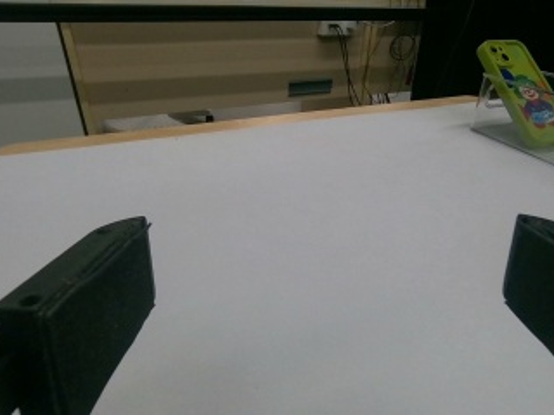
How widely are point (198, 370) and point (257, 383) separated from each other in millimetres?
30

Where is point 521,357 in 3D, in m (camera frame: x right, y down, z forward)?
(0.128, 0.078, 0.191)

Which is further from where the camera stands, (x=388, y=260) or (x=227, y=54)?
(x=227, y=54)

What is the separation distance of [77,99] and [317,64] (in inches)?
37.25

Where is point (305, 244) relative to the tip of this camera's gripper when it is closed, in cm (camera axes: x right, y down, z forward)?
(0.8, 1.9, 15.8)

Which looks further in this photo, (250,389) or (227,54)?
(227,54)

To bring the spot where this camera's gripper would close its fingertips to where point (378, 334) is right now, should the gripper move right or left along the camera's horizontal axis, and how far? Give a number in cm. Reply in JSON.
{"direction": "right", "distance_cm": 4.2}

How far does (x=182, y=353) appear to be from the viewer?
19.2 cm

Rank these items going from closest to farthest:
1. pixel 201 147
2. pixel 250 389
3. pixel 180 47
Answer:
pixel 250 389 → pixel 201 147 → pixel 180 47

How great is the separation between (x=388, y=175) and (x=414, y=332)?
0.653ft

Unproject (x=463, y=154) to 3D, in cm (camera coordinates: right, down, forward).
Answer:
(21.3, -6.1, 42.2)

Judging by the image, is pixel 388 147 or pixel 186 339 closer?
pixel 186 339

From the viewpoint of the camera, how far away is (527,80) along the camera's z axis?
46.1 centimetres

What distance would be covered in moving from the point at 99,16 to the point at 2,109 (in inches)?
21.37

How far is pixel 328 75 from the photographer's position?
165.4cm

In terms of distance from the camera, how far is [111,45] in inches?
50.55

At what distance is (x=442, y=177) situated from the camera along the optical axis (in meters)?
0.372

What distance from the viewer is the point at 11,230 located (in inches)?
11.04

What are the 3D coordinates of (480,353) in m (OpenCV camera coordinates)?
(0.107, 0.077, 0.193)

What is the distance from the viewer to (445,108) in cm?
57.6

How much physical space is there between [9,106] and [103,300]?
1.474m

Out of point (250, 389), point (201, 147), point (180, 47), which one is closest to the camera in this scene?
point (250, 389)

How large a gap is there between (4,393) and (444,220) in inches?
11.99

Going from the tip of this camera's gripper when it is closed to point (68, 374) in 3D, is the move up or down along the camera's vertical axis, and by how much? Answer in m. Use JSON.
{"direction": "down", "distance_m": 0.019}

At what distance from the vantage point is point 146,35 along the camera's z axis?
1308 millimetres

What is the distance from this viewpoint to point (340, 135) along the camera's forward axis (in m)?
0.464

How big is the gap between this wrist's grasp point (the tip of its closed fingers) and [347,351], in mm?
108
